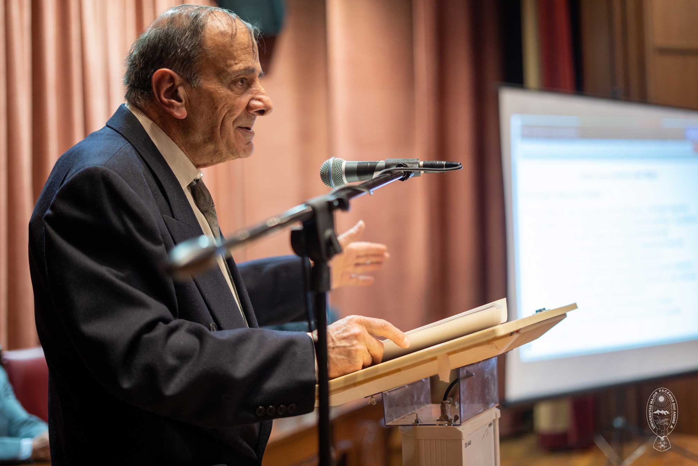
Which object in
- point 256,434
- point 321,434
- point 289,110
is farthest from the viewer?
point 289,110

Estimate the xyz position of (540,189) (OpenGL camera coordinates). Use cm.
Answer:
(86, 19, -267)

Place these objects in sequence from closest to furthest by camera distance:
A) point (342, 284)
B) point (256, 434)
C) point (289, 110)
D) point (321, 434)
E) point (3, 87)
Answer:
1. point (321, 434)
2. point (256, 434)
3. point (342, 284)
4. point (3, 87)
5. point (289, 110)

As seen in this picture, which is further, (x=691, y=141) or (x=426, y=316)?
(x=426, y=316)

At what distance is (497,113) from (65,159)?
6.33 feet

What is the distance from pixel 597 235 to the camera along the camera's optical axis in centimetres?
272

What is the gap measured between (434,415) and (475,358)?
0.22 m

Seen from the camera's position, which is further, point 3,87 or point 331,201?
point 3,87

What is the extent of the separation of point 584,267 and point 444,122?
1320 mm

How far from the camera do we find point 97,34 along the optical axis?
9.02ft

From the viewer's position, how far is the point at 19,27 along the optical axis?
99.5 inches

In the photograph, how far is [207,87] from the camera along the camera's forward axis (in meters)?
1.34

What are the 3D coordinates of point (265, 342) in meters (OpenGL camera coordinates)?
(-0.15, -0.20, -1.07)

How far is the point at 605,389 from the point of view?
2.69 m

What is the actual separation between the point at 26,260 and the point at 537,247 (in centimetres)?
223

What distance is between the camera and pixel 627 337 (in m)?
2.74

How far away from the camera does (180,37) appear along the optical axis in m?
1.31

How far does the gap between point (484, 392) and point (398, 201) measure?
2.35 meters

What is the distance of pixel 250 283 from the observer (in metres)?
1.75

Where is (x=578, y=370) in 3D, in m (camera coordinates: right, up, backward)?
(1.03, -0.62, -2.68)

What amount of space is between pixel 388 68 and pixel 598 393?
2115mm

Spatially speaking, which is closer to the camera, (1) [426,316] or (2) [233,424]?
(2) [233,424]

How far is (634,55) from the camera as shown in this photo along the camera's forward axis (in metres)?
3.48
